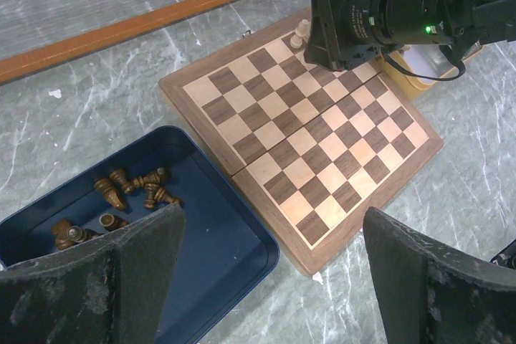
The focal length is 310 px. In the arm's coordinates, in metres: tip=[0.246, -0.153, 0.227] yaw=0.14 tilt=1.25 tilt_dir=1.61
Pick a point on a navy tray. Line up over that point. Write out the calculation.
Navy tray: at (229, 251)
Spot straight below the gripper: (223, 252)
Offset right in the image ≈ 0.007 m
Offset up in the image ≈ 0.002 m
Image right, in the arm's axes = (cos(yaw), sin(yaw)) = (cos(0.14), sin(0.14)) = (0.990, 0.140)
Image up, in the arm's axes = (-sin(yaw), cos(yaw)) = (-0.140, 0.990)
Move = offset right × image right + offset up × image up = 0.007 × (0.990, 0.140) + 0.002 × (-0.140, 0.990) = (0.007, 0.003) m
Target = tip + move = (0.246, -0.153) + (0.007, 0.003) = (0.253, -0.150) m
Length of the move = √(0.007² + 0.003²) = 0.008 m
Lined up before moving (within 0.02 m)? 0.008 < 0.02, so yes
